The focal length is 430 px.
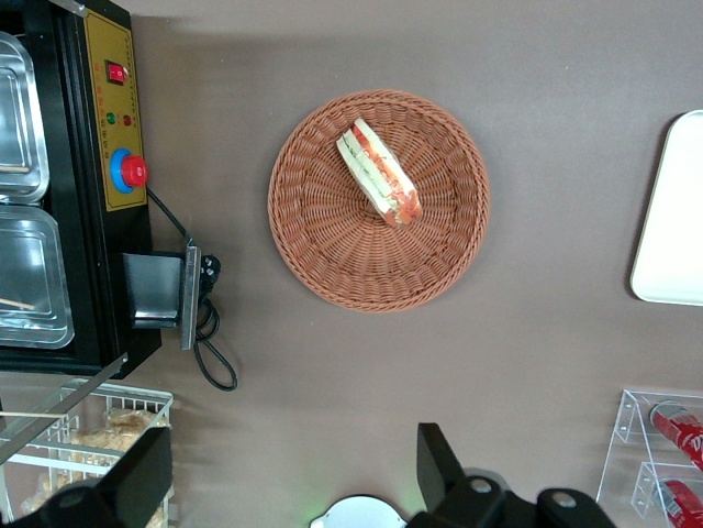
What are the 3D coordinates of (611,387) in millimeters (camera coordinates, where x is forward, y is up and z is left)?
(669, -187, -406)

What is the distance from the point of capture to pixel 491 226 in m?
0.62

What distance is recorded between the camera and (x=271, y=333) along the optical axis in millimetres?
684

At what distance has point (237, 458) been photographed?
2.453 feet

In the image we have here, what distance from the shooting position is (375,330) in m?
0.67

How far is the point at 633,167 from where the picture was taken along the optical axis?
0.59m

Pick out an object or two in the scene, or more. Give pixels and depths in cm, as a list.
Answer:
- basket (330,248): 62.5 cm

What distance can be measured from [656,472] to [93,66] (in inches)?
36.98

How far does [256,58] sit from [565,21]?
40.9 cm

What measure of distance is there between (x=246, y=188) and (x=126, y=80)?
20.5 centimetres

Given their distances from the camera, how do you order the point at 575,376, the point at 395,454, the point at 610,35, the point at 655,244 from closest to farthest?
the point at 610,35, the point at 655,244, the point at 575,376, the point at 395,454

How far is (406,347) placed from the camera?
0.67 meters

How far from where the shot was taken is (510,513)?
0.322 ft

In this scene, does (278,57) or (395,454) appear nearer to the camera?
(278,57)

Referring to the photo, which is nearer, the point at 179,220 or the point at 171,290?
the point at 171,290

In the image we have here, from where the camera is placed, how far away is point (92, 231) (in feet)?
1.73

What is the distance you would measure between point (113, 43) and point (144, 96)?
0.08 m

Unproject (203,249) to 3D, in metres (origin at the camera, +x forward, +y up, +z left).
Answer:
(0.655, 0.031, 0.232)
